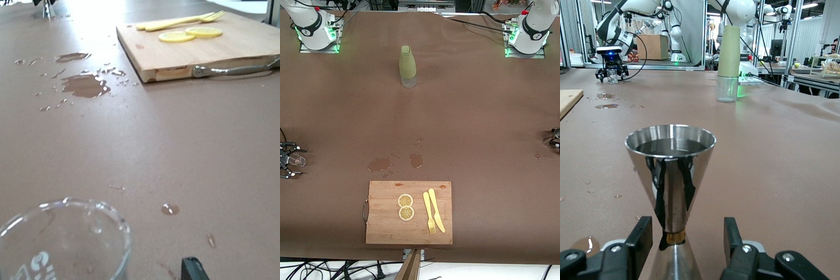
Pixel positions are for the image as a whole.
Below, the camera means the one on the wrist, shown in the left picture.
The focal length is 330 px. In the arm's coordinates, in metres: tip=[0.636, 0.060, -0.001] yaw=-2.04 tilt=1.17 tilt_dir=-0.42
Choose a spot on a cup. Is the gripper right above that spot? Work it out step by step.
Cup: at (59, 271)
Where the gripper would land: (88, 264)
Gap right in the picture ≈ -0.013 m
Gap up in the picture ≈ -0.005 m
Picture right, in the arm's axes = (cos(yaw), sin(yaw)) = (cos(-2.04), sin(-2.04)) = (-0.452, -0.892)
Picture up, in the arm's axes = (-sin(yaw), cos(yaw)) = (0.892, -0.452)
Move = gap right × picture right + gap up × picture up = -0.013 × (-0.452, -0.892) + (-0.005) × (0.892, -0.452) = (0.001, 0.014) m
Goal = tip + move = (0.636, 0.060) + (0.001, 0.014) = (0.637, 0.074) m
Length of the move = √(0.001² + 0.014²) = 0.014 m
Lined up (within 0.02 m)? 0.014 < 0.02, so yes
